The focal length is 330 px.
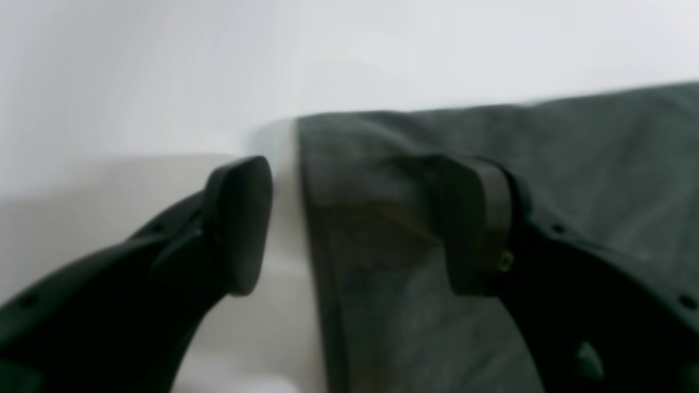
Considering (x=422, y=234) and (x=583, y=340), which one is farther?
(x=422, y=234)

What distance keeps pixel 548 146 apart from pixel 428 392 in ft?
0.323

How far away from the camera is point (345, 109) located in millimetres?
121

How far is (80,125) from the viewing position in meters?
0.126

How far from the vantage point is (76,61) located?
0.414 ft

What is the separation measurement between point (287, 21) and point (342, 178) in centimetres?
6.4

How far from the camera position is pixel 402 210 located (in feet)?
0.355

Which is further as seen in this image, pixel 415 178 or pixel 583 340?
pixel 415 178

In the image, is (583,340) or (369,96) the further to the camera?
(369,96)

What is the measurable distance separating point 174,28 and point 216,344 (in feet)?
0.393

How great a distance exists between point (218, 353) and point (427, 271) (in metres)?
0.085

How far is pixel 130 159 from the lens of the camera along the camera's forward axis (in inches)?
4.92

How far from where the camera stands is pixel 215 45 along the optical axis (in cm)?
12.3

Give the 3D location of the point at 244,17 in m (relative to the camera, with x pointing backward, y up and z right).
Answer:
(-0.123, 0.067, -0.039)

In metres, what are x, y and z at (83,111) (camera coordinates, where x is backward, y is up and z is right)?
(-0.126, 0.032, -0.100)

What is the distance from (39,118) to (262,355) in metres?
0.124

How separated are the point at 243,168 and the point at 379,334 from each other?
2.69 inches

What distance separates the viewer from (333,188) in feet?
0.360

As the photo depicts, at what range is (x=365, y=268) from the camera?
10.9 centimetres

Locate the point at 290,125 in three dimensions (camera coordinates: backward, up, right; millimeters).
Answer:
(-122, 26, -22)

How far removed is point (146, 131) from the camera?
12.5cm
